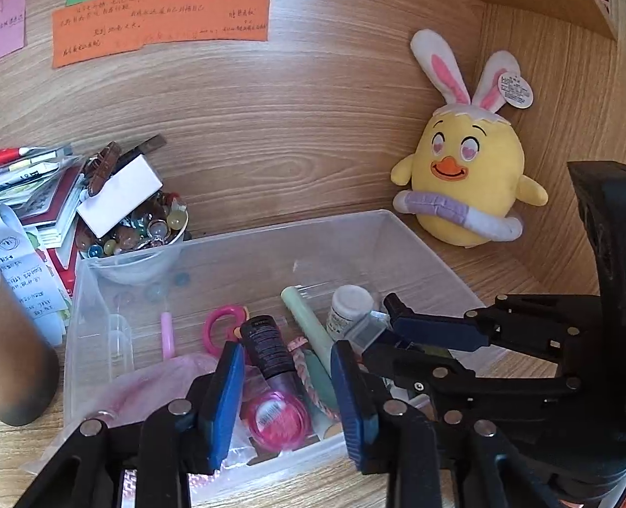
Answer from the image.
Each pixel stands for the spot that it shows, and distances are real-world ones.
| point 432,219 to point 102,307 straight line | 344 mm |
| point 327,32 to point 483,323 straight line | 305 mm |
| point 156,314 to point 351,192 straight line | 293 mm |
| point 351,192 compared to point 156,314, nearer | Point 156,314 |
